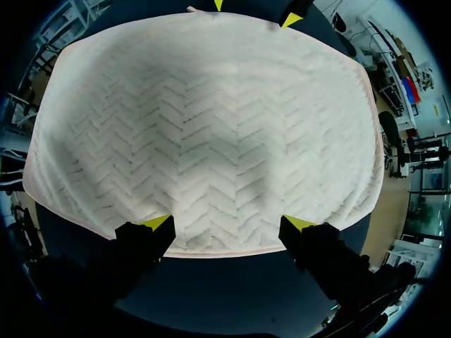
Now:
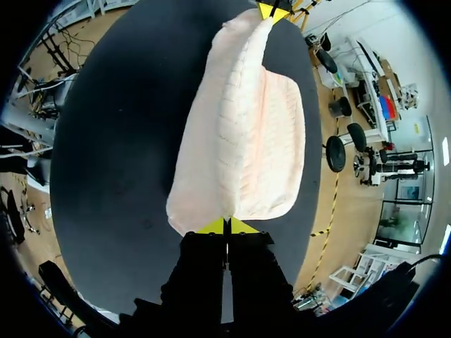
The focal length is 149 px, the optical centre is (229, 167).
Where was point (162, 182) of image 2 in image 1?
hidden
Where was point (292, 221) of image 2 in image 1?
hidden
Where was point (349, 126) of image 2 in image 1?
[380, 115]
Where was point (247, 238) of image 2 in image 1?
on the gripper
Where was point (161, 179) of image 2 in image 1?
hidden
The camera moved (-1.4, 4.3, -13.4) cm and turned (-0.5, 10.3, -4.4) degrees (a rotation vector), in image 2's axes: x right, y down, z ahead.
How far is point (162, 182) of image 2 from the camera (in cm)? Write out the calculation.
In image 1: hidden, so can't triangulate
Depth by eye: about 23.9 cm
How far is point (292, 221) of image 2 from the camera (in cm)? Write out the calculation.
In image 1: hidden, so can't triangulate
Depth by eye: about 32.1 cm
